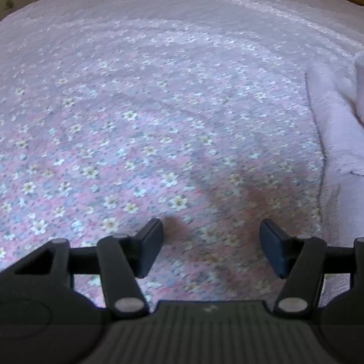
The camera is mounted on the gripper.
[request] Measured from the camera, is the point at (215, 123) farther than the point at (90, 198)?
A. Yes
B. No
[reply] A
[request] How do the flowered bedspread near (94, 158) and the small lilac knitted garment near (351, 134) compare, which is closer to the camera?
A. the small lilac knitted garment
B. the flowered bedspread
[reply] B
[request] please estimate depth for the point at (277, 282)
A. 16.0 centimeters
B. 34.2 centimeters
C. 73.1 centimeters
[reply] A
[request] Let me know the depth of the point at (131, 53).
A. 122.1 centimeters
B. 63.1 centimeters
C. 32.6 centimeters
[reply] C
[request] Along the viewing direction, how far away is the point at (313, 15)?
A. 489.8 centimeters
B. 57.5 centimeters
C. 117.4 centimeters
D. 239.8 centimeters
[reply] B
[request] Depth estimate for the point at (226, 171), please.
A. 10.2 centimeters
B. 21.5 centimeters
[reply] B
[request] What depth does the camera see the point at (306, 97) at?
A. 14.2 centimeters
B. 62.4 centimeters
C. 29.8 centimeters
D. 130.7 centimeters
[reply] C
